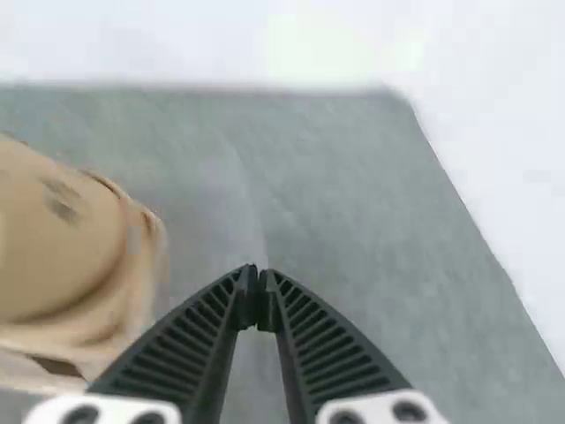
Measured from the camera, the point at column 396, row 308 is 40.8cm away.
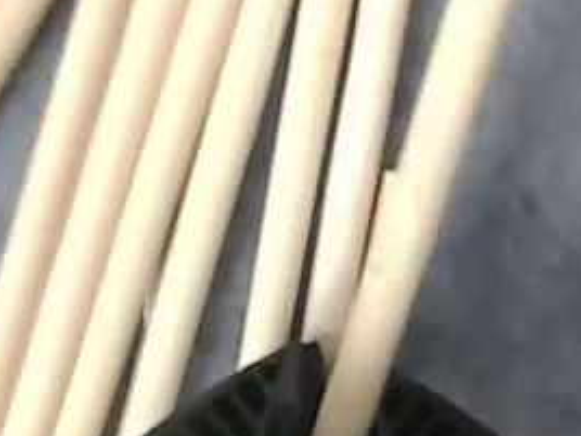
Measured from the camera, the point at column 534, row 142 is 11.7cm away.
